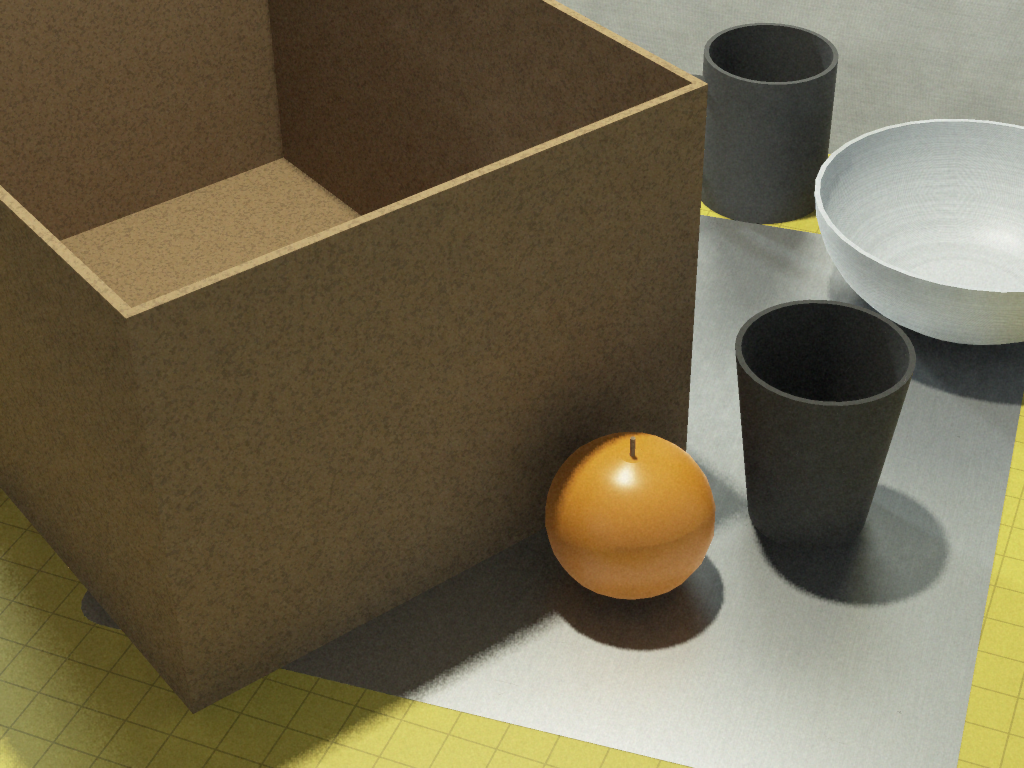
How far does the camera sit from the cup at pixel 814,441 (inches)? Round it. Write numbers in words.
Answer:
Thirty-four inches
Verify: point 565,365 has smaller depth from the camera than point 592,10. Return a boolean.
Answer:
True
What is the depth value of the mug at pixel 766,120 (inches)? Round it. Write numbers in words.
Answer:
Forty-four inches
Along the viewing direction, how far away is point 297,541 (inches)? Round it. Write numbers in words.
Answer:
Thirty-two inches
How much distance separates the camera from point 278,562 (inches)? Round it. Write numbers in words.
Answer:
Thirty-two inches
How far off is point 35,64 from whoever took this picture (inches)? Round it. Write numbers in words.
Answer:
Forty-two inches
